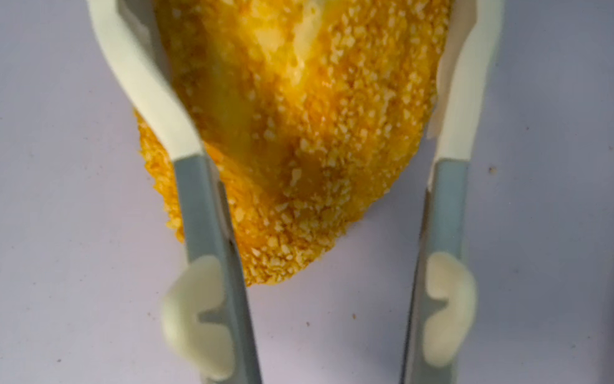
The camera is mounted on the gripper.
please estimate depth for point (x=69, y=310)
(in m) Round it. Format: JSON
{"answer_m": 0.14}
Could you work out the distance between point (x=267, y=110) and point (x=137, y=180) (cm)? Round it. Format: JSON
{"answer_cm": 7}
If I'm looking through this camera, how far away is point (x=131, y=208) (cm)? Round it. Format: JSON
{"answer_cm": 15}
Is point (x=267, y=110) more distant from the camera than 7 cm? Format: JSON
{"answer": true}
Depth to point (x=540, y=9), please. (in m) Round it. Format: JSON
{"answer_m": 0.17}
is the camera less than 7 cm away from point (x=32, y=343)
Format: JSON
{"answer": false}
